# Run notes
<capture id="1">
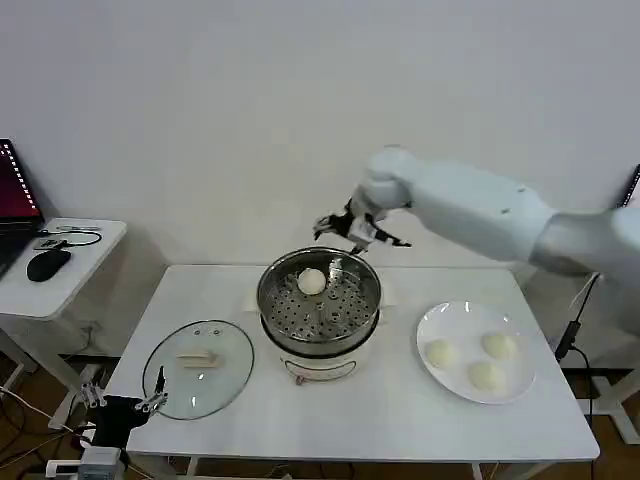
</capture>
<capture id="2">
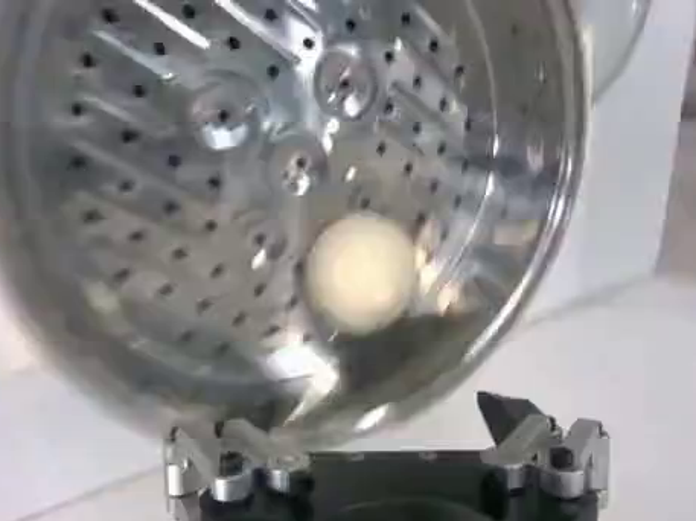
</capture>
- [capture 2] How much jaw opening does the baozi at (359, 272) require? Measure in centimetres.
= 7.4
